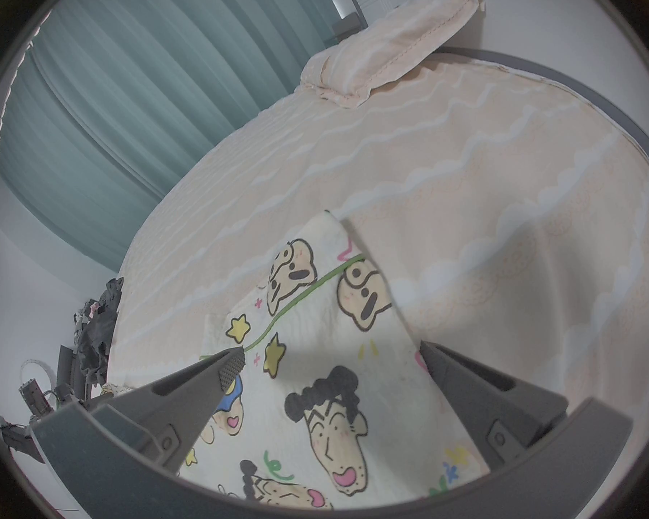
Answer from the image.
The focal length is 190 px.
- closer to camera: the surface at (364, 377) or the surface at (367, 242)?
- The surface at (364, 377).
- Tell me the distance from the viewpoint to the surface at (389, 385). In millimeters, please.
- 73 millimetres.
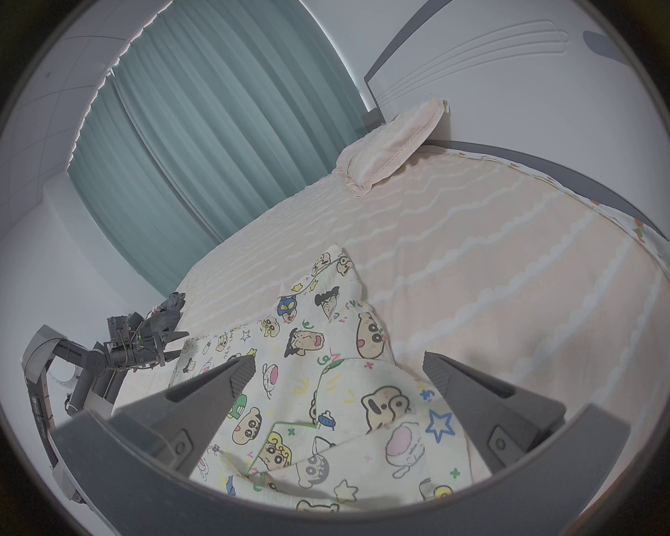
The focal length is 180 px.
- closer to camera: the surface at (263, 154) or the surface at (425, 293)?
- The surface at (425, 293).
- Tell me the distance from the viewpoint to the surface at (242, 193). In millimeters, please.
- 1392 millimetres.
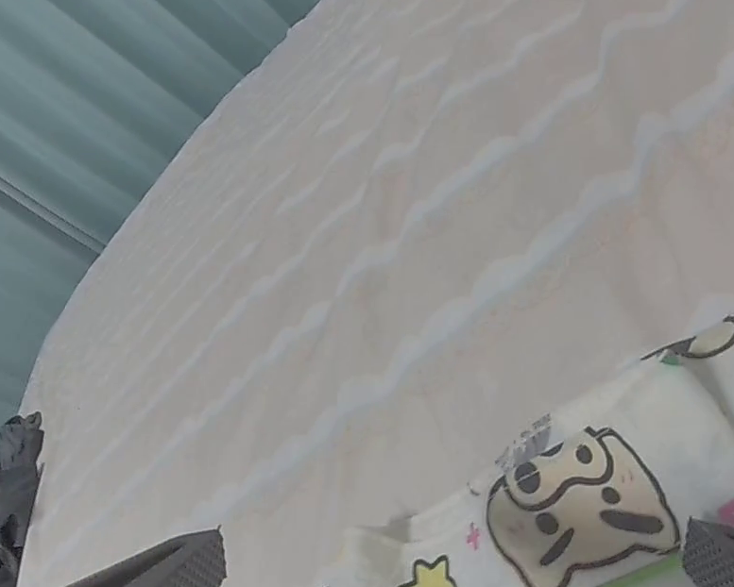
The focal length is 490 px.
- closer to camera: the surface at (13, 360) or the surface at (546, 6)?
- The surface at (546, 6).
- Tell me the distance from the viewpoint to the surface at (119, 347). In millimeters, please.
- 640 millimetres.
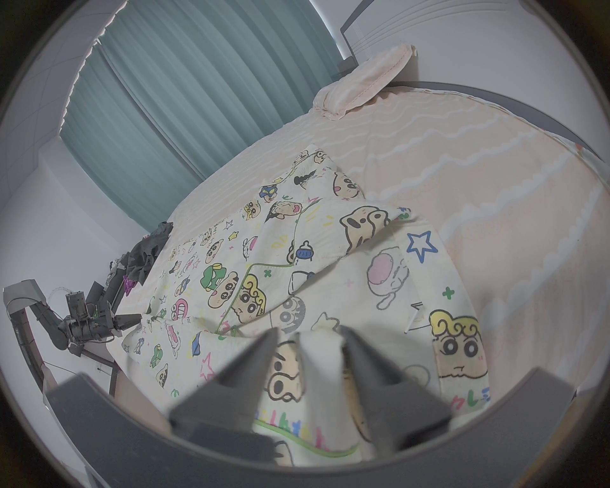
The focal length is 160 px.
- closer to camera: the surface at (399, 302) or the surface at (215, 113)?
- The surface at (399, 302).
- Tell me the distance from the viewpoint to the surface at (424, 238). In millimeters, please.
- 111 millimetres.
